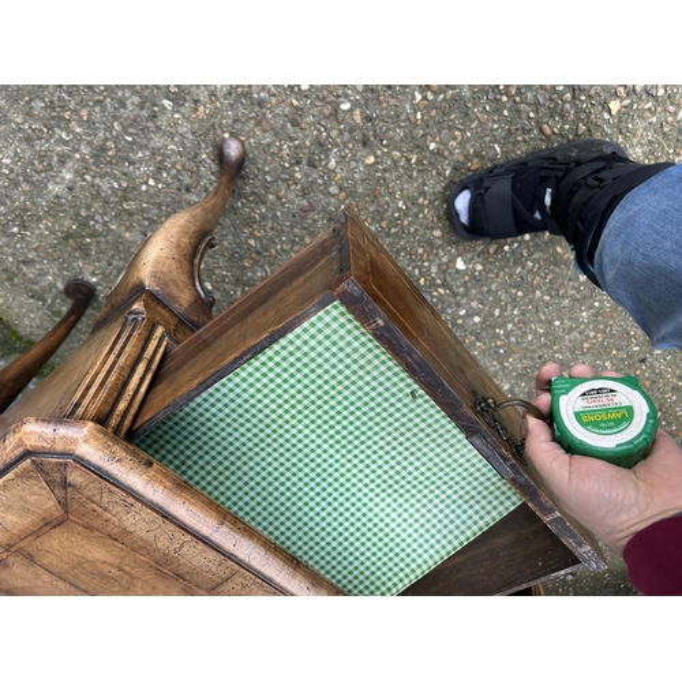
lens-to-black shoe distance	101.6 cm.
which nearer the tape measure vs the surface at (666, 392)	The tape measure.
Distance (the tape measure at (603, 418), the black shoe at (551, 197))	37.8 cm.
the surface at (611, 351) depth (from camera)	125.1 cm.
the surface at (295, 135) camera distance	107.8 cm.
